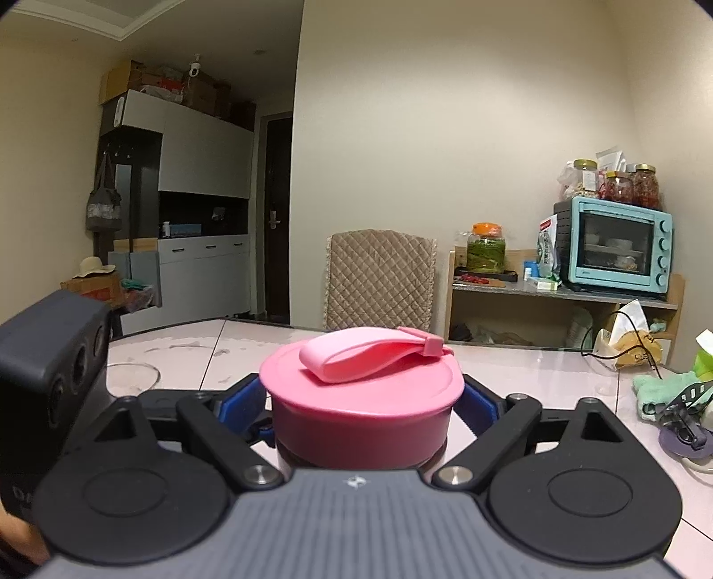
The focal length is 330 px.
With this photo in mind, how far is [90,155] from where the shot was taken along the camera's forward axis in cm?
155.3

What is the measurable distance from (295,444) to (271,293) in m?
3.17

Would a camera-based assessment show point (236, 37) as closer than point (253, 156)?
Yes

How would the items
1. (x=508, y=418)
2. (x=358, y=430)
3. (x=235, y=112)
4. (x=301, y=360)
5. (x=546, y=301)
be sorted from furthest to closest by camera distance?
(x=235, y=112), (x=546, y=301), (x=301, y=360), (x=358, y=430), (x=508, y=418)

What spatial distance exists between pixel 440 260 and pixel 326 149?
69.9 centimetres

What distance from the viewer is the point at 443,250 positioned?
128.0 centimetres

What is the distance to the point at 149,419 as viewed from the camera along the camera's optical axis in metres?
0.08

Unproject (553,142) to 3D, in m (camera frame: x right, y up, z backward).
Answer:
(0.795, 0.644, -1.068)

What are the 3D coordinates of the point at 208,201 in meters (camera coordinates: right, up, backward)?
(-1.337, 0.888, -2.666)

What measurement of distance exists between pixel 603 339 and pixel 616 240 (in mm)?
661

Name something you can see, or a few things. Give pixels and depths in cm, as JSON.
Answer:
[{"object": "pink screw cap", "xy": [361, 401], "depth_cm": 10.7}]

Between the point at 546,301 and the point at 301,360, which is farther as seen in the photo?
the point at 546,301

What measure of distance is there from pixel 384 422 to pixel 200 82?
9.280 ft

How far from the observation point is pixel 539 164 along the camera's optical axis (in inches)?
43.53

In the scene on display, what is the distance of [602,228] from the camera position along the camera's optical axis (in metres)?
0.87

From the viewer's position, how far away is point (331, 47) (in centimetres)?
125.2

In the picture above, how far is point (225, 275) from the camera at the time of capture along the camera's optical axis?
9.035 feet

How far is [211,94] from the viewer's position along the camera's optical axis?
7.027 ft
